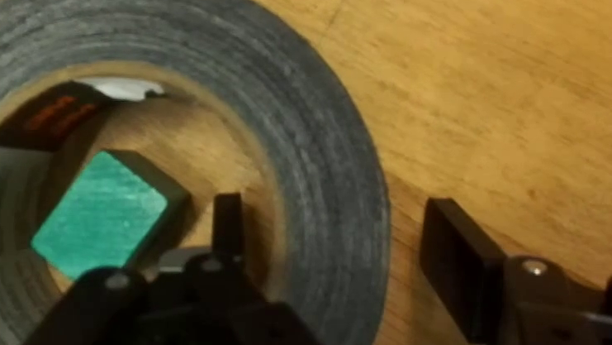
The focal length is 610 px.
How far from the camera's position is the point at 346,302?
0.16 meters

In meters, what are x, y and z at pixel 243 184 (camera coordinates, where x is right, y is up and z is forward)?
(-0.019, -0.003, 0.179)

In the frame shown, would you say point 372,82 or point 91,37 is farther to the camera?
point 372,82

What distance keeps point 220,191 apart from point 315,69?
0.05 meters

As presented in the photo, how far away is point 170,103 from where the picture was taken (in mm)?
180

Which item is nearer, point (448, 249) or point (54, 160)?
point (448, 249)

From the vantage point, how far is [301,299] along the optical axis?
15.5cm

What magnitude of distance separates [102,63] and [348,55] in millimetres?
73

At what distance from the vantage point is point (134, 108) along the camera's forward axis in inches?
7.07

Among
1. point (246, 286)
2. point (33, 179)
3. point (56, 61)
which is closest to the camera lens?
point (246, 286)

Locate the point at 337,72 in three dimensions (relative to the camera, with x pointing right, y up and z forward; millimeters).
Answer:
(9, 30, 182)

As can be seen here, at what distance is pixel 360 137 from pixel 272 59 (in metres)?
0.03

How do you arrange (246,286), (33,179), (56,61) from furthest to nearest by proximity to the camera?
(33,179) > (56,61) > (246,286)

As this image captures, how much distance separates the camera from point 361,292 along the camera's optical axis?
15.7 cm

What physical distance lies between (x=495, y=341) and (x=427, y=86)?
7.8cm

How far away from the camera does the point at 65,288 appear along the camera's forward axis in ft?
0.57

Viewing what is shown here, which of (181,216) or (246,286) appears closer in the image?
(246,286)

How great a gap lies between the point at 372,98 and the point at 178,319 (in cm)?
9.6

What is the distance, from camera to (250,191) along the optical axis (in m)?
0.18

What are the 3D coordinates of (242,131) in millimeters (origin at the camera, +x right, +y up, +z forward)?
(-16, 11, 155)

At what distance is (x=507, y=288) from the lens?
0.12m

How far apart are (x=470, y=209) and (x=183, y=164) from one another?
0.09m

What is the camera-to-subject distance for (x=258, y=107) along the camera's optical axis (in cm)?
15.4
